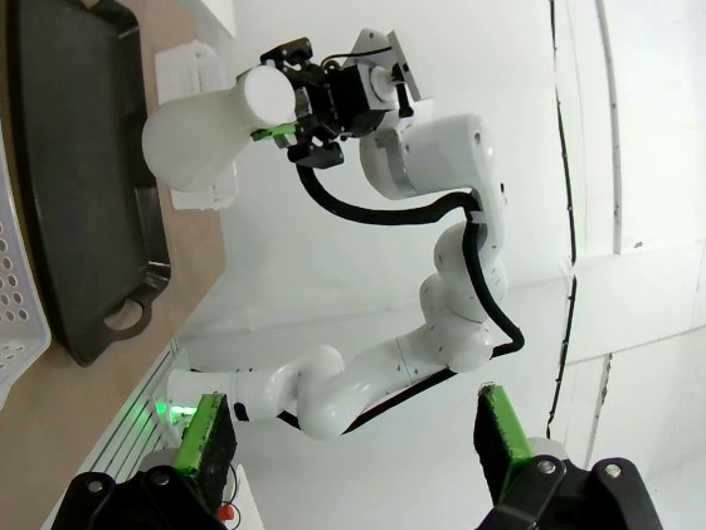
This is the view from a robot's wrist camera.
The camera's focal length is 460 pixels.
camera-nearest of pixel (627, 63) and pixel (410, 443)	Pixel (627, 63)
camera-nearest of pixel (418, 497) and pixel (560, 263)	Pixel (560, 263)
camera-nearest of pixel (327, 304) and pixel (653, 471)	Pixel (327, 304)
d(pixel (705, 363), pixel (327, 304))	2.03m
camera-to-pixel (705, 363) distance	1.89m
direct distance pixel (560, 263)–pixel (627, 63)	0.85m
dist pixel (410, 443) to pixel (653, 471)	1.64m
